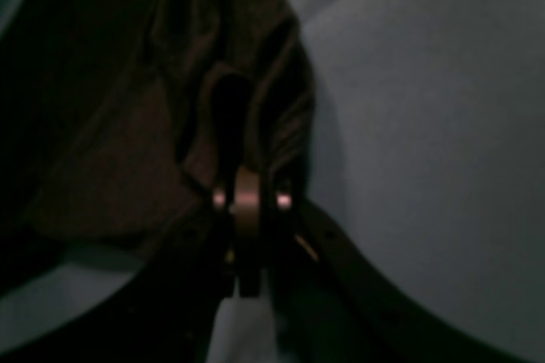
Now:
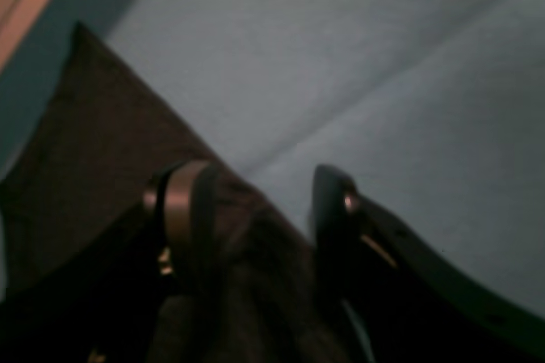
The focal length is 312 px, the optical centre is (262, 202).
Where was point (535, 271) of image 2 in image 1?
out of view
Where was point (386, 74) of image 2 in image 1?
out of view
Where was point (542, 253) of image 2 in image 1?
out of view
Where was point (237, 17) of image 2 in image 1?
out of view
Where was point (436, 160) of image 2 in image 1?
out of view
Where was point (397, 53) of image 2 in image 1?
out of view
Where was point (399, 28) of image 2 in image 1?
out of view
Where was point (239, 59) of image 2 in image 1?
out of view
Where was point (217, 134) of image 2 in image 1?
out of view
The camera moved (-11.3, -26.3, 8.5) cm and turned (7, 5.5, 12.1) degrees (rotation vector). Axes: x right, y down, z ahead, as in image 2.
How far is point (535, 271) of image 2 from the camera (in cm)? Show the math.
Same point in image 1: out of view, so can't triangulate
Depth by eye ≈ 11.5 cm
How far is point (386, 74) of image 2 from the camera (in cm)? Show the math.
Same point in image 1: out of view, so can't triangulate
Depth by eye ≈ 15.1 cm
